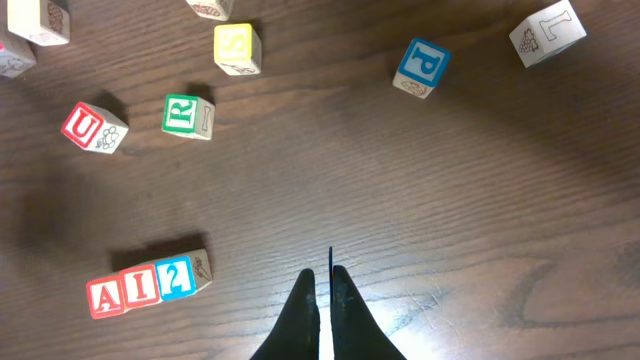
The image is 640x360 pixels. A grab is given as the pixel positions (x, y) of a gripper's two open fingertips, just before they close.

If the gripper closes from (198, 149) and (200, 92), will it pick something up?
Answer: Yes

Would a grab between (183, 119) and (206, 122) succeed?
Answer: No

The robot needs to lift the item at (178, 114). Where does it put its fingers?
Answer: [[158, 113], [231, 135]]

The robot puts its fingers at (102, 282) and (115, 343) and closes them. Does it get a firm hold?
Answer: No

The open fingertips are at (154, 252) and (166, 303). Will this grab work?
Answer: Yes

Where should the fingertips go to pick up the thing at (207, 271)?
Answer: [[149, 248], [165, 309]]

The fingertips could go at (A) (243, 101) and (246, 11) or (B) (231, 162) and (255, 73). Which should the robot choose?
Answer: A

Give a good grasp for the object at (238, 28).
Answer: [[242, 22], [244, 90]]

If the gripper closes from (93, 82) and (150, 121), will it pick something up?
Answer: No

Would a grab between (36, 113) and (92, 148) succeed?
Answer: No

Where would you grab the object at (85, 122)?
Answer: [[84, 98], [141, 135]]

